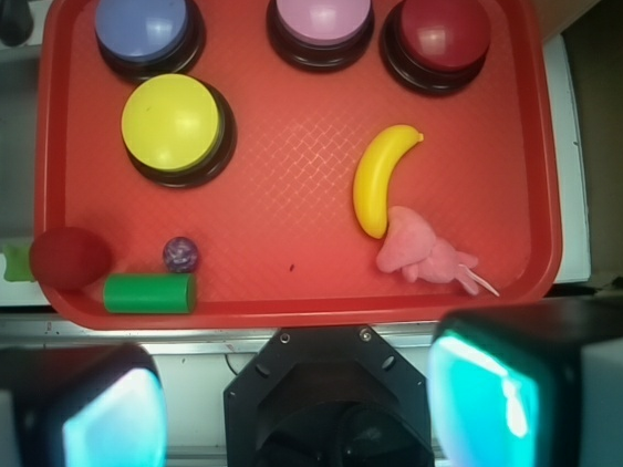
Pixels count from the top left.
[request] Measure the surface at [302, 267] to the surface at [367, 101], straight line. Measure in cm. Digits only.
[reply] 14.2
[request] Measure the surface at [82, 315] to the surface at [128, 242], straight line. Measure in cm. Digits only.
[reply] 6.3
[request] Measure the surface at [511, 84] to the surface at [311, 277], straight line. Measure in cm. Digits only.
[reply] 23.2
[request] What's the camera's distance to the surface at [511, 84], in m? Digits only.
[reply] 0.300
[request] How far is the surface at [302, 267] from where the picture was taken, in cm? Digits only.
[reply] 28.2
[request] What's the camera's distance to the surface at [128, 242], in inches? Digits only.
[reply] 10.9
